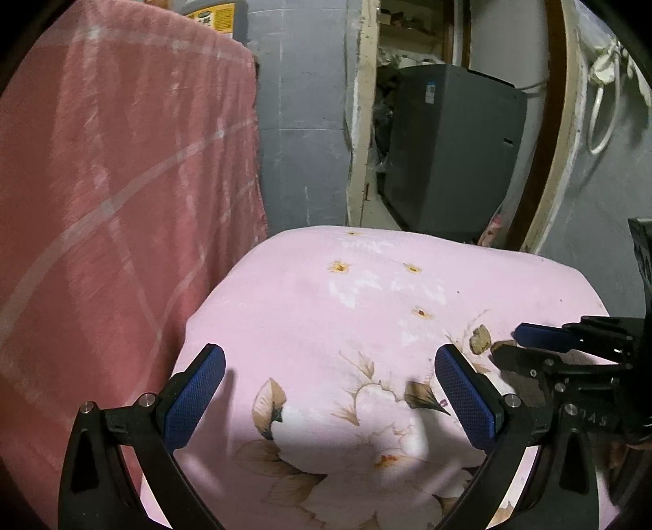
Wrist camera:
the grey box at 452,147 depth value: 80.2 cm.
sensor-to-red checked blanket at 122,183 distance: 10.3 cm.
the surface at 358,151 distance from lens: 51.5 cm.
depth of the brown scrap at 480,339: 15.8 cm.
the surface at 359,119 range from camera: 46.3 cm.
